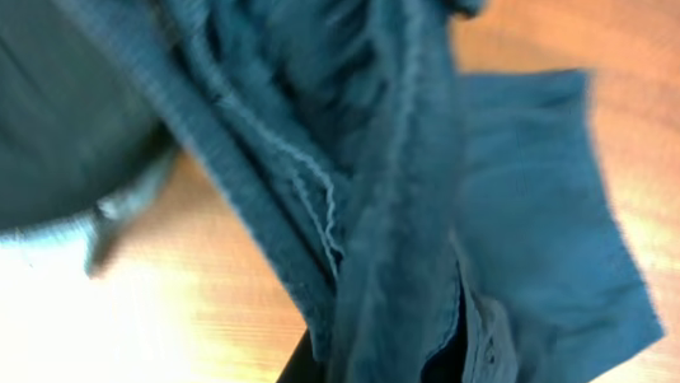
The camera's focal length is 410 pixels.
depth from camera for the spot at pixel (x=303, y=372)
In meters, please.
It's about 0.066 m away.
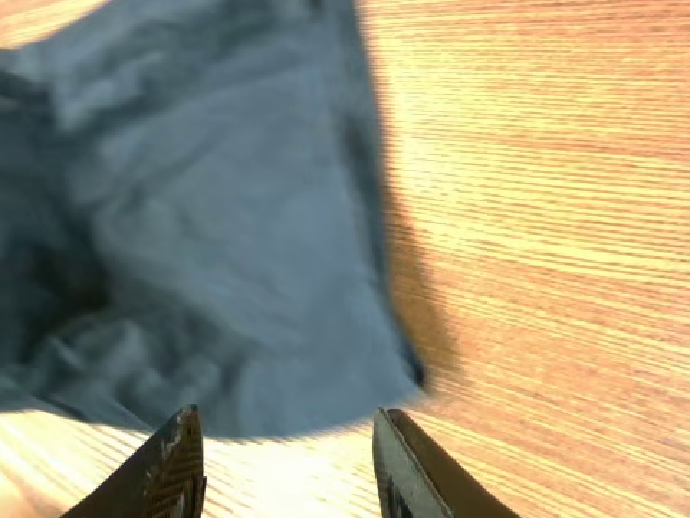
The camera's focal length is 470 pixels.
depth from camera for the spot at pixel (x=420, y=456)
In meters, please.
It's about 0.072 m away.
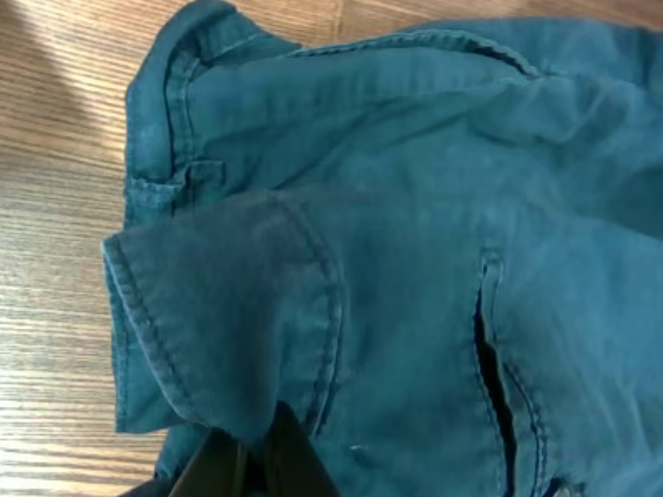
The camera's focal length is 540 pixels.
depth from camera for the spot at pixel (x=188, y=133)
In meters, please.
It's about 0.205 m away.
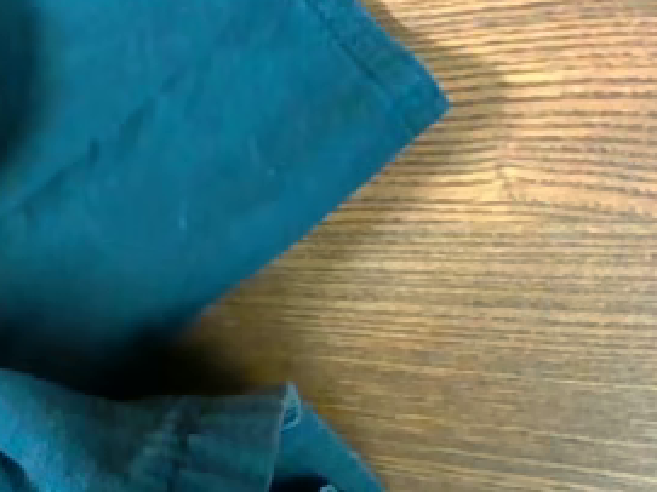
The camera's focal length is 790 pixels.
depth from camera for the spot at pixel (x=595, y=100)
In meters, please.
It's about 0.216 m away.
